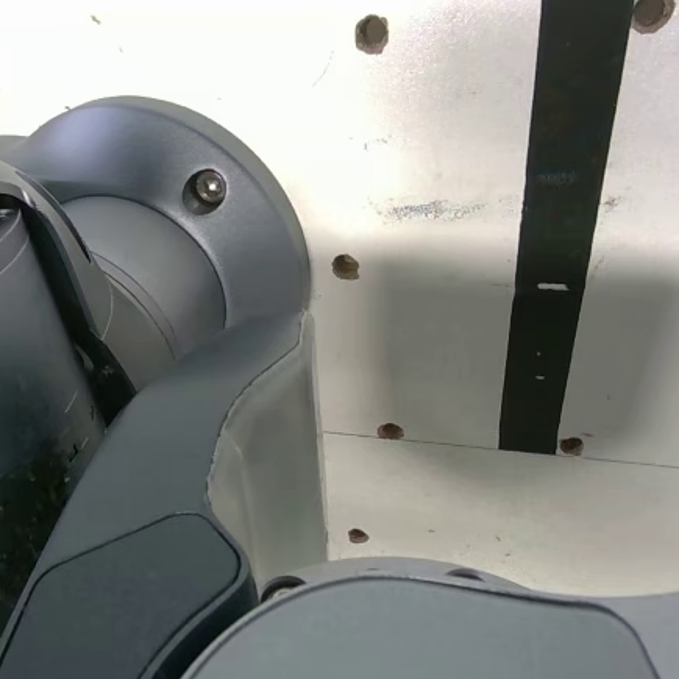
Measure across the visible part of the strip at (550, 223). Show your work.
Real span ~ 2.0 cm
Endpoints: (522, 220), (595, 228)
Span in pixels = sqrt((595 - 522)**2 + (228 - 220)**2) = 73 px
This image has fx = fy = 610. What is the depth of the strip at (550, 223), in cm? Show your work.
Distance = focal length * real span / span in pixels = 610 * 2.0 / 73 = 16.7 cm
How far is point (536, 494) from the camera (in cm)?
23.3
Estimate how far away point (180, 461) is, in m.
0.082
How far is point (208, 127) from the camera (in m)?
0.172
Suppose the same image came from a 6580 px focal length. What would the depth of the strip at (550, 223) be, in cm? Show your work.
Distance = focal length * real span / span in pixels = 6580 * 2.0 / 73 = 180.3 cm
